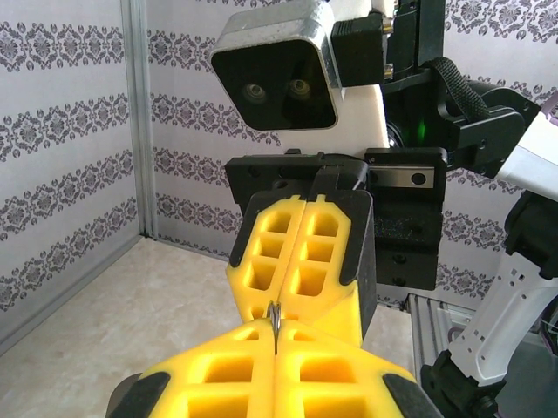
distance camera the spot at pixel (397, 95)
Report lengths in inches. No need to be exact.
8
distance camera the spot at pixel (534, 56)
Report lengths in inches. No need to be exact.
23
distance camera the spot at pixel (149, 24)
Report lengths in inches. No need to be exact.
29
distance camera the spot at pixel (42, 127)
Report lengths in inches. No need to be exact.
24
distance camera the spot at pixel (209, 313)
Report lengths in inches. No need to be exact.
28
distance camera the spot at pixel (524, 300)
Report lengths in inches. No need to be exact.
16
